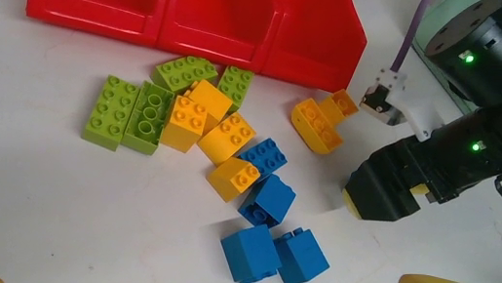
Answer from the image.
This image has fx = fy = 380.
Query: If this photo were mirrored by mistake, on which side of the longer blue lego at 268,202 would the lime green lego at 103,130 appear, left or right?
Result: right
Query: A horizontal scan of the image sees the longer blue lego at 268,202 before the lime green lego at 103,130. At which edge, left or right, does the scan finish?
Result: left
